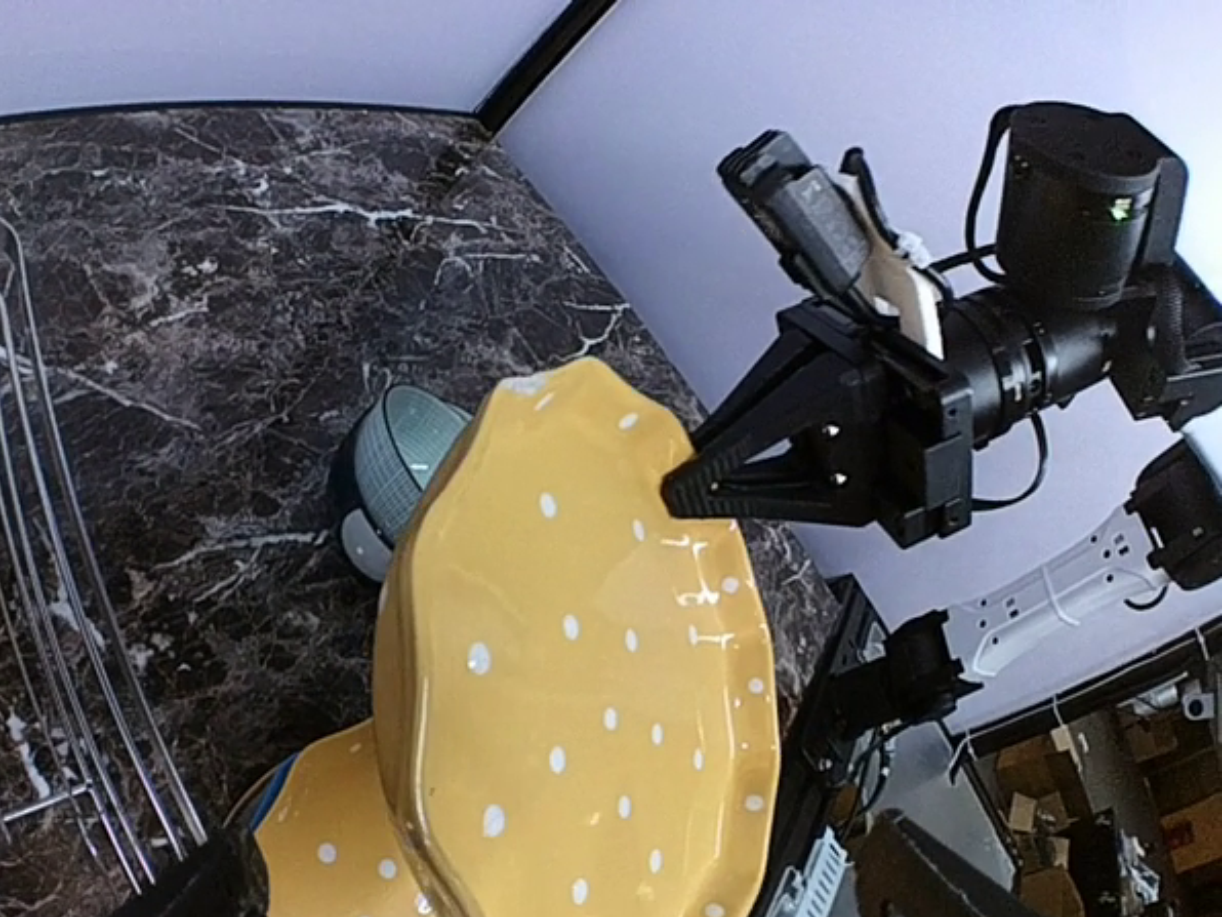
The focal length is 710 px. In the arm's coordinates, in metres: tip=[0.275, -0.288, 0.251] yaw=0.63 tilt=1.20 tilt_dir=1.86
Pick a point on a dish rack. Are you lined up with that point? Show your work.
Dish rack: at (39, 753)
Spot straight below the gripper: (436, 885)
Offset right in the picture ~ -0.080 m
Offset up in the picture ~ 0.041 m
Picture right, in the arm's axes = (cos(yaw), sin(yaw)) = (cos(0.63), sin(0.63)) = (0.808, 0.589)
Picture up, in the arm's axes = (-sin(yaw), cos(yaw)) = (-0.589, 0.808)
Move = offset right * picture right + offset up * picture up = -0.080 * (0.808, 0.589) + 0.041 * (-0.589, 0.808) = (-0.089, -0.014) m
Target = tip + move = (0.275, -0.288) + (-0.089, -0.014) = (0.186, -0.302) m
Distance to move = sqrt((-0.089)**2 + (-0.014)**2) = 0.090 m
Lined up (within 0.02 m)? 0.090 >= 0.02, so no
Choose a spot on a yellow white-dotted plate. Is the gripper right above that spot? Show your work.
Yellow white-dotted plate: at (577, 682)
Spot straight below the gripper: (436, 885)
Offset right in the picture ~ 0.050 m
Offset up in the picture ~ 0.060 m
Picture right, in the arm's axes = (cos(yaw), sin(yaw)) = (cos(0.63), sin(0.63)) = (0.808, 0.589)
Picture up, in the arm's axes = (-sin(yaw), cos(yaw)) = (-0.589, 0.808)
Move = offset right * picture right + offset up * picture up = 0.050 * (0.808, 0.589) + 0.060 * (-0.589, 0.808) = (0.005, 0.078) m
Target = tip + move = (0.275, -0.288) + (0.005, 0.078) = (0.280, -0.210) m
Distance to move = sqrt(0.005**2 + 0.078**2) = 0.078 m
Lined up (within 0.02 m)? 0.078 >= 0.02, so no
